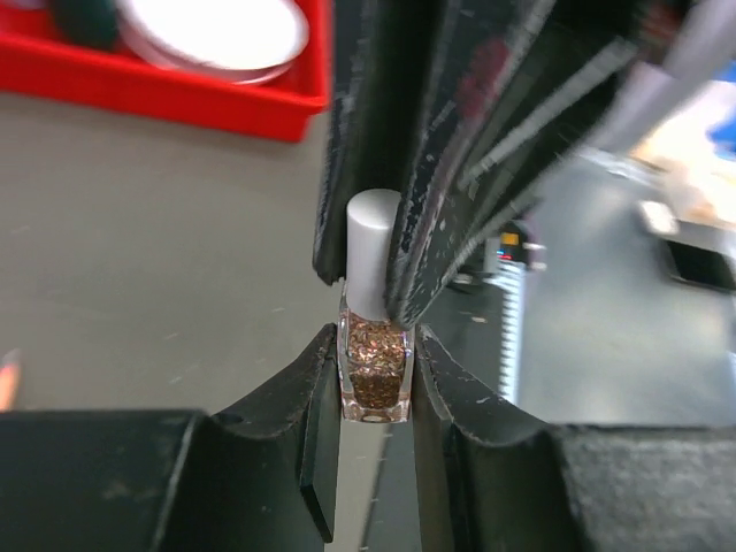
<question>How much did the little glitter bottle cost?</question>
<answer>I can't tell from the photo.</answer>
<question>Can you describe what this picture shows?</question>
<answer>Black gripper fingers hold a small clear bottle with a white cap and coppery glitter inside, above a blurry grey surface with a red tray and other items.</answer>
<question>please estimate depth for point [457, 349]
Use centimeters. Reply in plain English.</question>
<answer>Its depth is about 48.2 cm.</answer>
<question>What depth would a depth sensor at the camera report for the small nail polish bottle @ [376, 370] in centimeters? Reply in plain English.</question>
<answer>I'd say 11.7 cm.</answer>
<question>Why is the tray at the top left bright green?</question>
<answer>The tray at the top left is red, not green.</answer>
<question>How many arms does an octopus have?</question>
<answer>Eight arms</answer>
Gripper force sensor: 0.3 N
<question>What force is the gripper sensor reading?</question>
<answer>0.3 N</answer>
